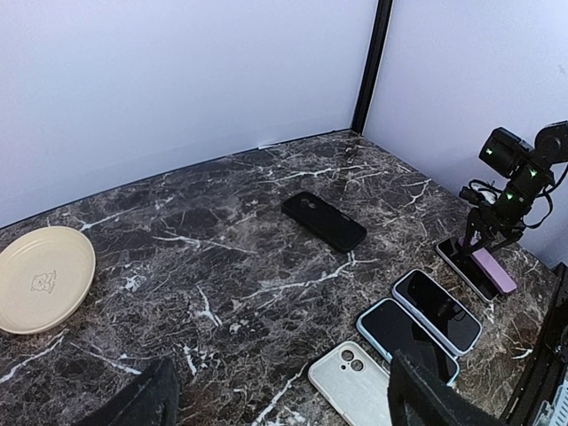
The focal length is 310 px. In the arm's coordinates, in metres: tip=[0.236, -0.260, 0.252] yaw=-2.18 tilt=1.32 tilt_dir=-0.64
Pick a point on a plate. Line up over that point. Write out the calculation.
Plate: at (40, 277)
Spot straight below the gripper: below the image
Gap right in the image ~ -0.335 m
Gap up in the image ~ 0.182 m
Image right, in the arm's axes = (cos(yaw), sin(yaw)) = (cos(-2.18), sin(-2.18)) = (-0.572, -0.820)
Image up, in the arm's axes = (-sin(yaw), cos(yaw)) = (0.820, -0.572)
Move = gap right * image right + gap up * image up = -0.335 * (-0.572, -0.820) + 0.182 * (0.820, -0.572) = (0.341, 0.171) m
Target = tip + move = (0.236, -0.260) + (0.341, 0.171) = (0.577, -0.089) m
Distance to move = sqrt(0.341**2 + 0.171**2) = 0.381 m
Lined up to begin with (within 0.02 m)? 0.381 >= 0.02, so no
